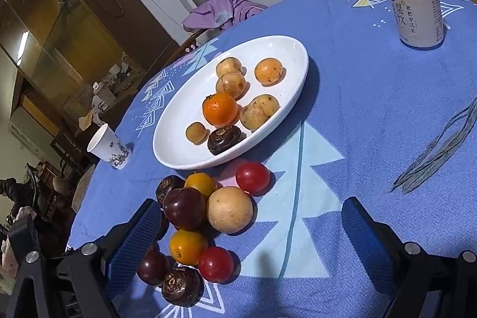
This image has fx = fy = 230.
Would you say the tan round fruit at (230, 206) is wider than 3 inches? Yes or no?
no
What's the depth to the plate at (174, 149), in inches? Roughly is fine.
~13 inches
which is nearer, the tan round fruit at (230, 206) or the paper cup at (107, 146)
the tan round fruit
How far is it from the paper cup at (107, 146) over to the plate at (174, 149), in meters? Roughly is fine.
~0.19 meters
